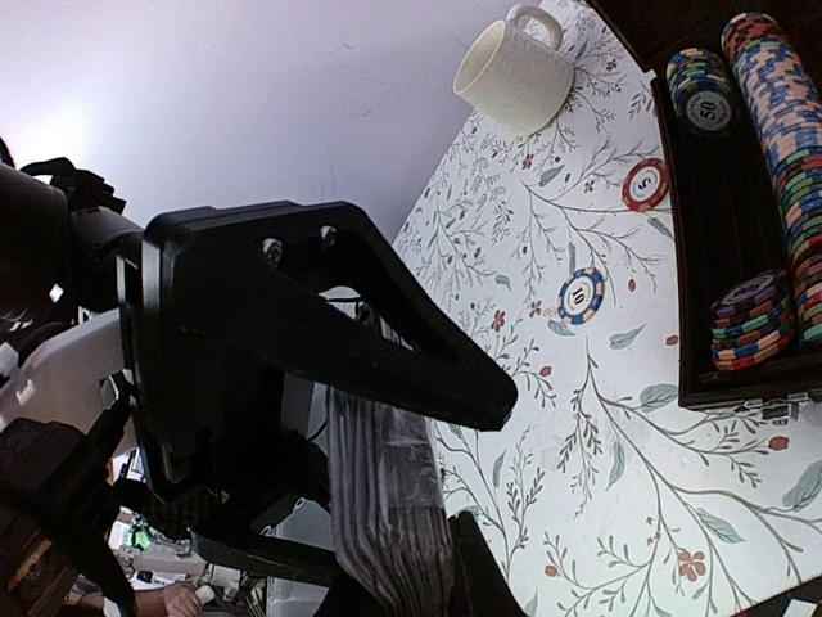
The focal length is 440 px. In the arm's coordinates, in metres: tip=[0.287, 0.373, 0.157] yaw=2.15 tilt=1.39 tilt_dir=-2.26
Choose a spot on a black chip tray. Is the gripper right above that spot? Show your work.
Black chip tray: at (771, 167)
Going straight down, the gripper lands at: (703, 537)
Error right in the picture: about 0.117 m
Error up in the picture: about 0.108 m
Picture right, in the arm's axes = (cos(yaw), sin(yaw)) = (cos(2.15), sin(2.15)) = (-0.547, 0.837)
Picture up, in the arm's axes = (-sin(yaw), cos(yaw)) = (-0.837, -0.547)
Move = error right * picture right + error up * picture up = 0.117 * (-0.547, 0.837) + 0.108 * (-0.837, -0.547) = (-0.154, 0.039) m
Target = tip + move = (0.287, 0.373) + (-0.154, 0.039) = (0.133, 0.412) m
Length of the move = sqrt((-0.154)^2 + 0.039^2) = 0.159 m
Lined up (within 0.02 m)? 0.159 >= 0.02, so no
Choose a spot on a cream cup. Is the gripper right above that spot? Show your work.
Cream cup: at (514, 70)
Going straight down, the gripper lands at: (703, 537)
Error right in the picture: about 0.051 m (measured parallel to the ground, though from here the point appears left of the landing spot)
Error up in the picture: about 0.367 m
Picture right, in the arm's axes = (cos(yaw), sin(yaw)) = (cos(2.15), sin(2.15)) = (-0.547, 0.837)
Picture up, in the arm's axes = (-sin(yaw), cos(yaw)) = (-0.837, -0.547)
Move = error right * picture right + error up * picture up = 0.051 * (-0.547, 0.837) + 0.367 * (-0.837, -0.547) = (-0.335, -0.158) m
Target = tip + move = (0.287, 0.373) + (-0.335, -0.158) = (-0.048, 0.215) m
Length of the move = sqrt((-0.335)^2 + (-0.158)^2) = 0.370 m
Lined up (within 0.02 m)? 0.370 >= 0.02, so no
